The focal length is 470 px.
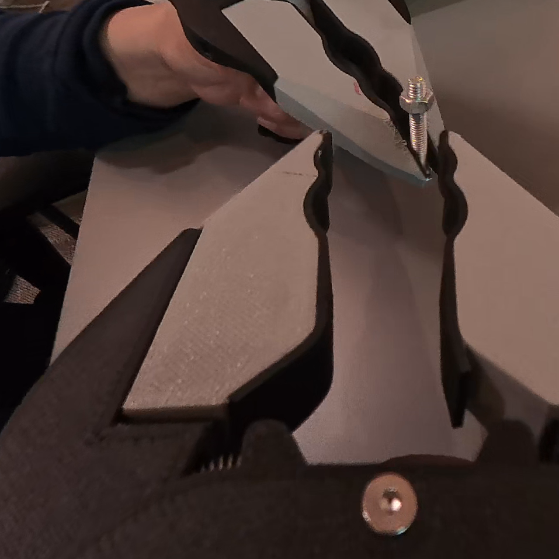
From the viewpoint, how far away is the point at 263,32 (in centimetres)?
17.0

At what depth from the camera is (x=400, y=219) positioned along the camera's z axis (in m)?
0.237

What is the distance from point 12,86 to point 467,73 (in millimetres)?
292

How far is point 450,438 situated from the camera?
0.187 metres

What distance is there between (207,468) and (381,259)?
17.5cm

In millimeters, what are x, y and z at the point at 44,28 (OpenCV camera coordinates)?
(-145, -163, 315)

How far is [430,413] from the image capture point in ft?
0.636

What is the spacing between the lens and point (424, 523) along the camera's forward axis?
5.2cm

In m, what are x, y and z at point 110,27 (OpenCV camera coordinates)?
(-0.098, -0.153, 0.288)

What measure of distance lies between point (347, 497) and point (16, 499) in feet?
0.124

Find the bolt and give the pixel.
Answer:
(417, 136)

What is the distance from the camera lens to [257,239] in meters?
0.095

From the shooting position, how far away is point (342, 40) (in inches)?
6.82

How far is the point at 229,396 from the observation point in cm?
7.2
